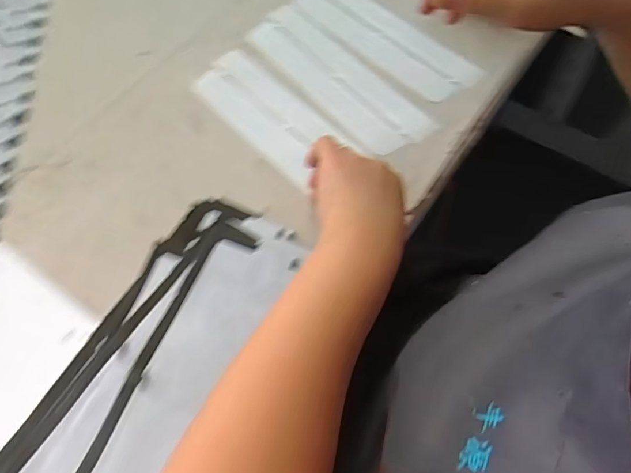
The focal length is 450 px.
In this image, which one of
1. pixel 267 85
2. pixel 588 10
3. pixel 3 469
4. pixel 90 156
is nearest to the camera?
pixel 588 10

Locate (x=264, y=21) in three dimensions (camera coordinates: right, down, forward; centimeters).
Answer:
(-5.8, -23.9, 49.3)

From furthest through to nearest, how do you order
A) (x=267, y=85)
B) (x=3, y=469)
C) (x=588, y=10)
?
(x=267, y=85) > (x=3, y=469) > (x=588, y=10)

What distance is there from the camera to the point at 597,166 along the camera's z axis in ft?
3.980

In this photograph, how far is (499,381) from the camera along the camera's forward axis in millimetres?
240

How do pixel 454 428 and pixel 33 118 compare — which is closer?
pixel 454 428

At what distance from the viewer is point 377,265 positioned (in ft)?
0.812

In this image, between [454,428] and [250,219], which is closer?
[454,428]

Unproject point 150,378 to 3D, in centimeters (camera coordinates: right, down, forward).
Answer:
(-11.7, 10.1, 31.2)

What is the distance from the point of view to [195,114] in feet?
1.414

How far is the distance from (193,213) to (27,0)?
0.352 metres

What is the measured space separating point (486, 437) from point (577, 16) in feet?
0.807

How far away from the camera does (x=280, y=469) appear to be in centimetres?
18.5

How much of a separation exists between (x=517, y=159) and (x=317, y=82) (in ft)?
3.220

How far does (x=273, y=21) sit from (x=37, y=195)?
303mm

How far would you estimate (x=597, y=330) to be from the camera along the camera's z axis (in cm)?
20.5

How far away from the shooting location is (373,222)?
267mm

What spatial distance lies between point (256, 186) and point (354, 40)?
0.209 meters

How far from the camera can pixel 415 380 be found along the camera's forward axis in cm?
27.5

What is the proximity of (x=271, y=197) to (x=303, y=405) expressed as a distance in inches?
8.70

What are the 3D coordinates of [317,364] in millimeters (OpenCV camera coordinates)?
(1, 61, 211)

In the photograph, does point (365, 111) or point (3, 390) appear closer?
point (3, 390)

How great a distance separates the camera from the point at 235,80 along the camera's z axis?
0.453 meters
